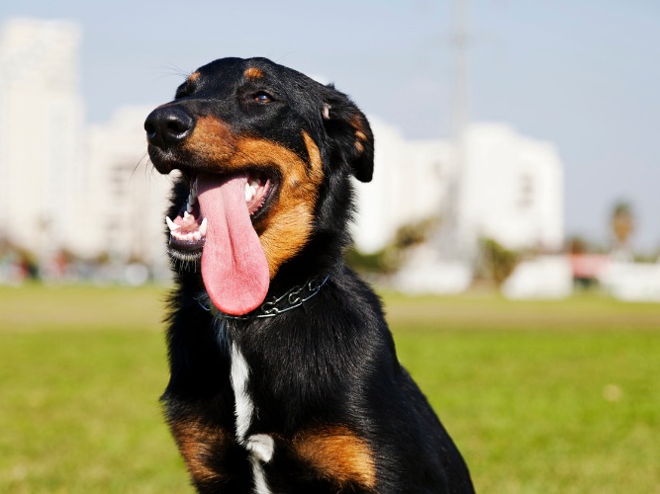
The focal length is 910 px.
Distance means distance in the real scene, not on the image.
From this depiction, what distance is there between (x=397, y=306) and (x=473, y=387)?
24975 millimetres

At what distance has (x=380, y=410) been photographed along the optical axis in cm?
373

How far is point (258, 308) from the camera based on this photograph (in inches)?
154

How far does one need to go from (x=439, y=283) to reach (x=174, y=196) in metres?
66.4

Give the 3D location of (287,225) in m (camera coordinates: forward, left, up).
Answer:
(4.01, 0.19, 0.09)

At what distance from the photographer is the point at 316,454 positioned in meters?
3.64

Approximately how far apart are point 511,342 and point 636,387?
6521mm

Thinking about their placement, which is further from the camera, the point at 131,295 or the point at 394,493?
the point at 131,295

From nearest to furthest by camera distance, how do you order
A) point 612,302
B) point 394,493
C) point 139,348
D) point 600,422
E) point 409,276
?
point 394,493 → point 600,422 → point 139,348 → point 612,302 → point 409,276

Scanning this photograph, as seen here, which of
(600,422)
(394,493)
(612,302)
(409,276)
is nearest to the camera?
(394,493)

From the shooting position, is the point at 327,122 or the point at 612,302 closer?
the point at 327,122

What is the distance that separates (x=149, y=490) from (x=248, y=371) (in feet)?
8.23

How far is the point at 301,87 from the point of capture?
4.19 metres

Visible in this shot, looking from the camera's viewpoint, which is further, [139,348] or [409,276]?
[409,276]

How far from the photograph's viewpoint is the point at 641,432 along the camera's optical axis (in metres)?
8.04

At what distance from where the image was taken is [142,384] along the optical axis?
11215mm

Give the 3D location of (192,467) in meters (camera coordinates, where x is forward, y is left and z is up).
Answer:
(3.90, 0.59, -0.95)

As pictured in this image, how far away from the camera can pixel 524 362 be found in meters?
13.8

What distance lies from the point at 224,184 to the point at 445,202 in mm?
74467

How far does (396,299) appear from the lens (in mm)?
44703

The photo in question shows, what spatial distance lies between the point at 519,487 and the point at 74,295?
138 feet

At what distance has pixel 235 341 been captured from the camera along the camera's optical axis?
3.90 meters

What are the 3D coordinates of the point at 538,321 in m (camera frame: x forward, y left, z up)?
(25.72, -5.93, -2.12)
